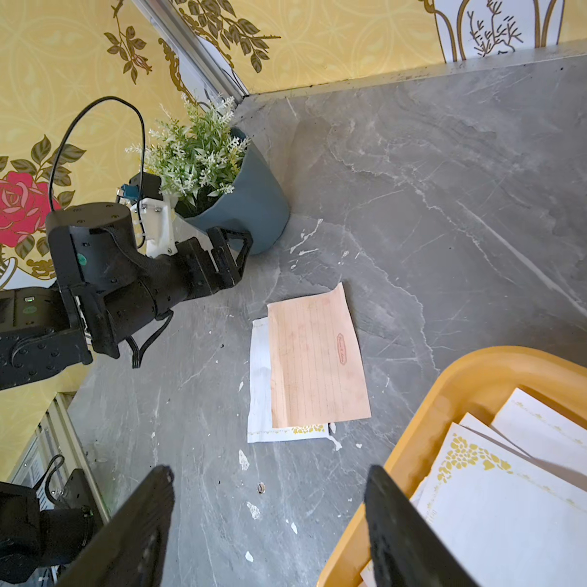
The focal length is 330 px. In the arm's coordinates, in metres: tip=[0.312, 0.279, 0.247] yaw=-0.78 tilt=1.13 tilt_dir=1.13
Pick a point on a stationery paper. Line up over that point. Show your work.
Stationery paper: at (528, 532)
Going straight down, the gripper lands at: (432, 506)
Error right in the picture ~ 0.054 m
Error up in the picture ~ -0.014 m
Picture right, in the arm's axes = (cos(yaw), sin(yaw)) = (cos(-0.78), sin(-0.78)) = (0.711, -0.703)
Picture up, in the arm's axes = (-sin(yaw), cos(yaw)) = (0.703, 0.711)
Move = error right * picture right + error up * picture up = 0.054 * (0.711, -0.703) + (-0.014) * (0.703, 0.711) = (0.029, -0.048) m
Goal = tip + move = (0.312, 0.279) + (0.029, -0.048) = (0.341, 0.231) m
Distance to move = sqrt(0.029**2 + (-0.048)**2) = 0.056 m
Already lined up (within 0.02 m)? 0.056 >= 0.02, so no
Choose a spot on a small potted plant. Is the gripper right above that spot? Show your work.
Small potted plant: at (218, 180)
Going straight down, the gripper lands at: (432, 506)
Error right in the picture ~ -0.126 m
Error up in the picture ~ 0.298 m
Picture right, in the arm's axes = (cos(yaw), sin(yaw)) = (cos(-0.78), sin(-0.78)) = (0.711, -0.703)
Picture up, in the arm's axes = (-sin(yaw), cos(yaw)) = (0.703, 0.711)
Move = error right * picture right + error up * picture up = -0.126 * (0.711, -0.703) + 0.298 * (0.703, 0.711) = (0.120, 0.300) m
Goal = tip + move = (0.312, 0.279) + (0.120, 0.300) = (0.432, 0.579) m
Distance to move = sqrt(0.120**2 + 0.300**2) = 0.323 m
Lined up (within 0.02 m)? 0.323 >= 0.02, so no
